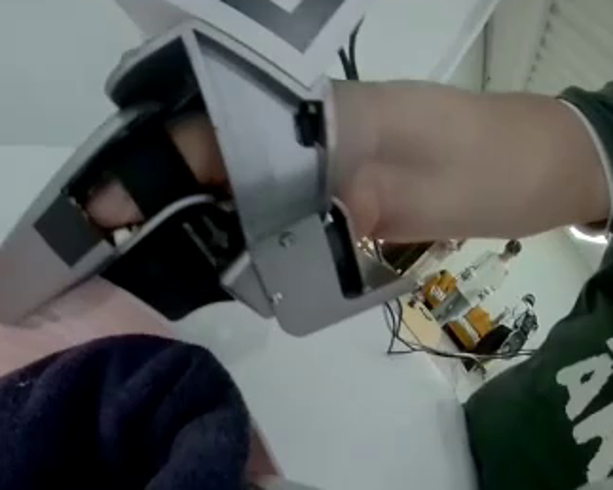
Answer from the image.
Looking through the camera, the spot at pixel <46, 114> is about 301 mm away.
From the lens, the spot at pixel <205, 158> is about 106 mm away.
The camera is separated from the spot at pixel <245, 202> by 102 mm.
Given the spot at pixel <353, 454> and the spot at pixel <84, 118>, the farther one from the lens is the spot at pixel <84, 118>.
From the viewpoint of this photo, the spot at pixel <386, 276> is 145 mm away.
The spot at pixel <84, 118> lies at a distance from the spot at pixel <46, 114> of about 58 mm.
